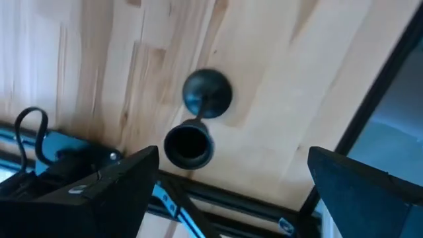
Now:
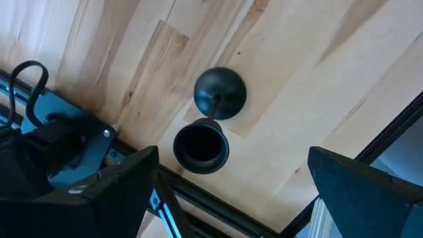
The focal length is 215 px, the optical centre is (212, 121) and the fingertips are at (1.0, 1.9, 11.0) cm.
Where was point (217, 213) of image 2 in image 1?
[235, 206]
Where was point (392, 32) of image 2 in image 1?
out of view
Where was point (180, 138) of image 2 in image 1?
[169, 141]
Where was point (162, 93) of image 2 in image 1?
[155, 107]
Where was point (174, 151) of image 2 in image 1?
[167, 154]
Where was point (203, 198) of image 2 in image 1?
[217, 194]
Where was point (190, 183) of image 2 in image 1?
[202, 184]
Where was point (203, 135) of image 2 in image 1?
[190, 135]
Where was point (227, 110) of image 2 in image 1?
[218, 107]
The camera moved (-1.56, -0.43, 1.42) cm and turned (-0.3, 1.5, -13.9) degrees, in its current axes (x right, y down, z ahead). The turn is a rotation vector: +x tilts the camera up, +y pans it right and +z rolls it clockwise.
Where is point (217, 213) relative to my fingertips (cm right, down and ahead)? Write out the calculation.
In image 1: (235, 206)
Lens distortion: small
Corrected for the turn = (235, 206) rotated by (0.3, -1.5, 13.9) degrees = (208, 207)
Disparity in x = 208 - 217 = -9 px, too small to triangulate
Estimated depth ≈ 32.8 cm
Right of the camera ≈ 0.7 cm
Down from the camera ≈ 14.2 cm
Offset = (right, down, depth) - fingertips = (0.7, 14.2, 32.8) - (1.0, 1.9, 11.0) = (-0.3, 12.3, 21.8) cm
Between the fingers? no
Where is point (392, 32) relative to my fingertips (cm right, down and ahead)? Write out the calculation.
In image 1: out of view, so can't triangulate
Estimated depth ≈ 24.1 cm
Right of the camera ≈ 20.5 cm
Down from the camera ≈ -10.1 cm
Offset = (right, down, depth) - fingertips = (20.5, -10.1, 24.1) - (1.0, 1.9, 11.0) = (19.5, -12.0, 13.1) cm
Between the fingers? no
